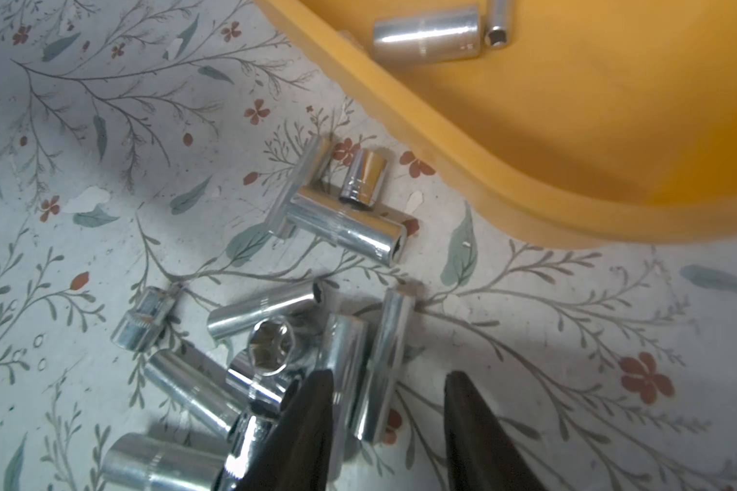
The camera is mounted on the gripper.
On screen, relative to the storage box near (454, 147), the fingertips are lower.
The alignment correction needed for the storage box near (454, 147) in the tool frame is 0.6 inches right and 2.6 inches up.
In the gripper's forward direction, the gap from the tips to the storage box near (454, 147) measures 0.2 inches.
